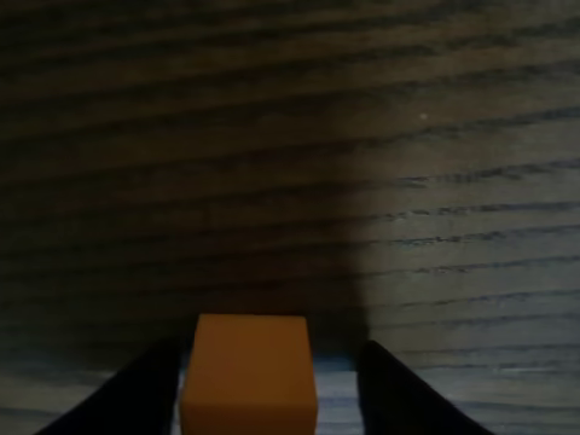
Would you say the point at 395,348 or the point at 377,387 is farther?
the point at 395,348

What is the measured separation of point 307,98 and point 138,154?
0.035 metres

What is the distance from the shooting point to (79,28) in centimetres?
6.7

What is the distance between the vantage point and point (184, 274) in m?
0.087

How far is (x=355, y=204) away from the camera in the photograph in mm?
83

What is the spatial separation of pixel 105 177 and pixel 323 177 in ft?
0.146

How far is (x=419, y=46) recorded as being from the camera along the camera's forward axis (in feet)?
0.237

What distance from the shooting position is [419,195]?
0.274 ft

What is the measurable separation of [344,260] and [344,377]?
0.114 ft

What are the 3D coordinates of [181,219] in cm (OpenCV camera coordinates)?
(-2.3, 0.0, 8.2)

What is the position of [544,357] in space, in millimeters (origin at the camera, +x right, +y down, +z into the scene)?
(65, 36, 105)

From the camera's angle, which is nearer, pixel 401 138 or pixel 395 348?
pixel 401 138

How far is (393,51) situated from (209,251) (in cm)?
5.4

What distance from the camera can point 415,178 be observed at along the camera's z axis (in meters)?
0.082

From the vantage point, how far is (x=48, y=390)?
0.099m

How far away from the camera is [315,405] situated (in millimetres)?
72

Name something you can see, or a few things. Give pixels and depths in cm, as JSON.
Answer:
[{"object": "orange cube", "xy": [249, 367], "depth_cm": 7.7}]
